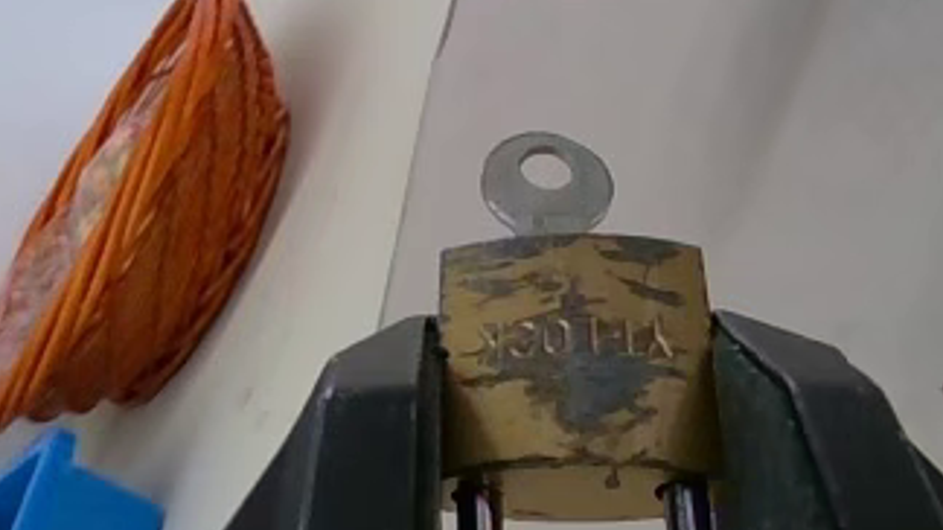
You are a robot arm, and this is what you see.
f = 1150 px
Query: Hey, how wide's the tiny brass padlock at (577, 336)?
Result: Somewhere near 2.1 centimetres.
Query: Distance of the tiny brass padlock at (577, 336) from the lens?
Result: Close to 9.0 centimetres.
